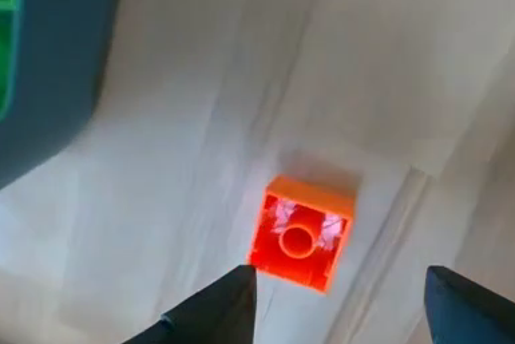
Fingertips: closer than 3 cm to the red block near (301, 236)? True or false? False
